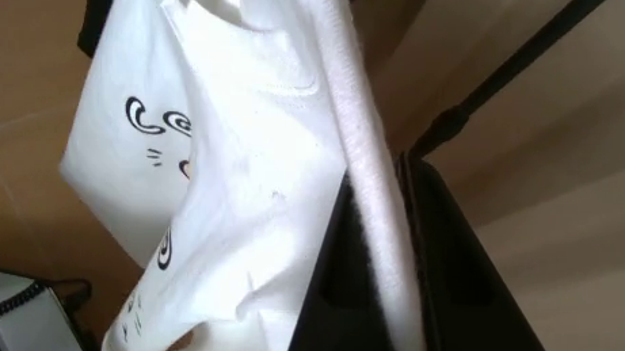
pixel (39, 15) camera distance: 49.3 in
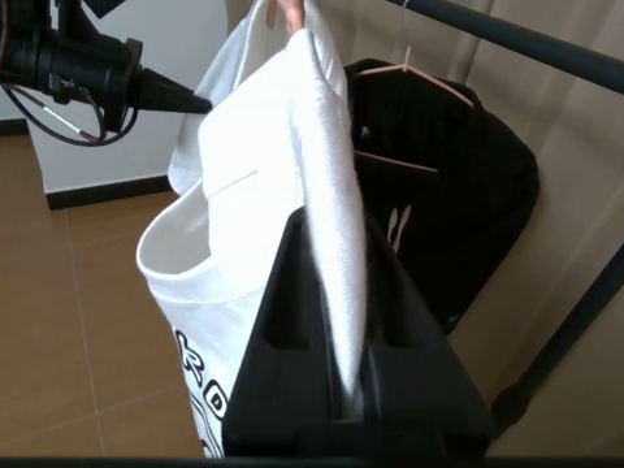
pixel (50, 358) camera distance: 49.5 in
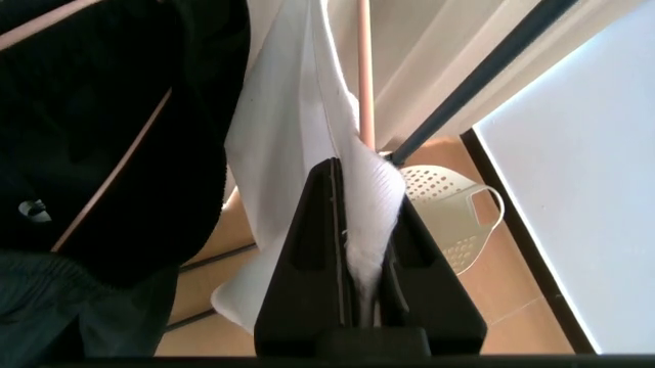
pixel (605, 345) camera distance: 47.2 in
